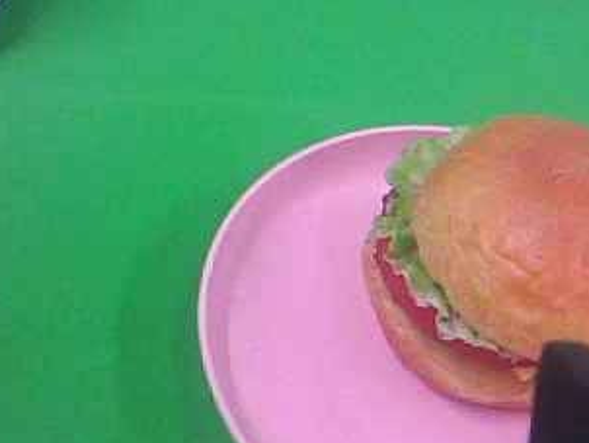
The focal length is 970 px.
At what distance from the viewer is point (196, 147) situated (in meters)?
0.481

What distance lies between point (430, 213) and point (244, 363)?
9.8 cm

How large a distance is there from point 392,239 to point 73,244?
6.11 inches

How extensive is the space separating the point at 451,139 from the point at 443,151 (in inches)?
0.42

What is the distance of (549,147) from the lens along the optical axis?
1.155ft

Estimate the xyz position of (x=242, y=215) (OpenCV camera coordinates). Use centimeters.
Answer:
(-2.2, -0.3, 41.5)

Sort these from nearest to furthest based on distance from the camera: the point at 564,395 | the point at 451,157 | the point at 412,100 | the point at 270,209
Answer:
the point at 564,395 → the point at 451,157 → the point at 270,209 → the point at 412,100

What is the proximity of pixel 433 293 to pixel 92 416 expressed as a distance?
0.142 m

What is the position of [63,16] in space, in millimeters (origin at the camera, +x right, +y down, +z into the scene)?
(-132, -117, 545)

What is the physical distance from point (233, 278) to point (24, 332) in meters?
0.090

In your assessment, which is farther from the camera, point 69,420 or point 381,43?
point 381,43

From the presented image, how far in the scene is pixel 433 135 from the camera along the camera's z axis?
44.3 cm

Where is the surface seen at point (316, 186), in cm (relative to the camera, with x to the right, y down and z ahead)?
(1.0, -1.6, 44.4)

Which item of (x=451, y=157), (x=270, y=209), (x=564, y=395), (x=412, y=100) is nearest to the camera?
(x=564, y=395)

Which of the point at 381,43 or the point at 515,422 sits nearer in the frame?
the point at 515,422

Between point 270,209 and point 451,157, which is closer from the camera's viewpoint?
point 451,157

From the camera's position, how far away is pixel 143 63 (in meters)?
0.520

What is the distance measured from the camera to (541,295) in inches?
13.12

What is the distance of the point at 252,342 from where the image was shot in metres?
0.400

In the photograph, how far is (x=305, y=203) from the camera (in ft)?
1.449

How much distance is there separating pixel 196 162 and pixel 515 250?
0.624 feet

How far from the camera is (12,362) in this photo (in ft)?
1.315

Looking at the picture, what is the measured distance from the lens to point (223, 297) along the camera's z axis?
0.404m
